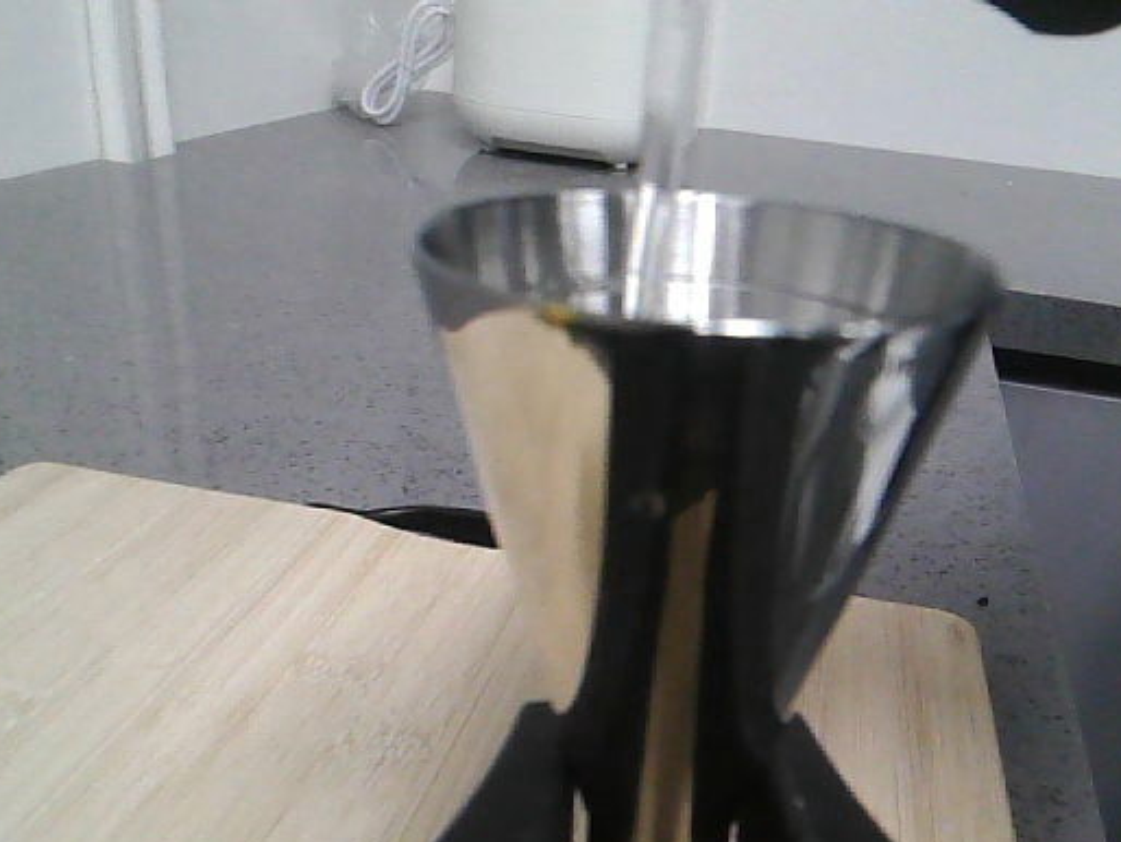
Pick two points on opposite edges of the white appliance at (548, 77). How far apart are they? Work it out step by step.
Real span ≈ 16.6 cm
Edges: (455, 73), (642, 83)
Apparent span = √((642 - 455)² + (83 - 73)²) = 187 px
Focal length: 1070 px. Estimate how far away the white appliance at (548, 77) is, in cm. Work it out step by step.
Distance from the camera = focal length × real span / apparent span = 1070 × 16.6 / 187 = 95.0 cm
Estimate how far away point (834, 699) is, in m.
0.252
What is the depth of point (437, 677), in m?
0.246
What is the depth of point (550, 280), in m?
0.104
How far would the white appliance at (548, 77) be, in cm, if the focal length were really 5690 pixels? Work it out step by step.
Distance from the camera = focal length × real span / apparent span = 5690 × 16.6 / 187 = 505.1 cm
